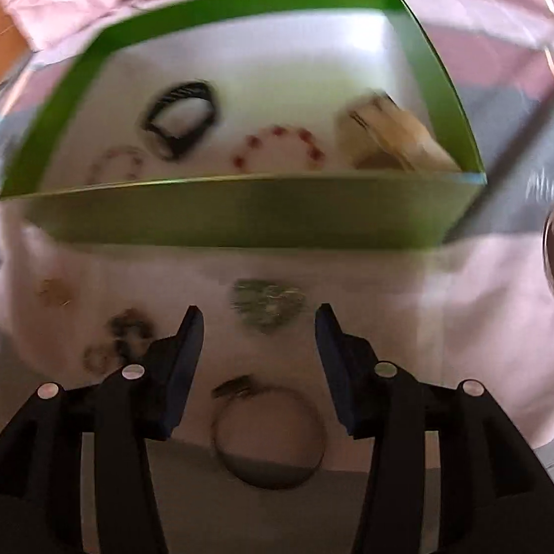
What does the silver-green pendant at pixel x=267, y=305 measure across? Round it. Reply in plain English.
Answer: I'd put it at 4 centimeters.
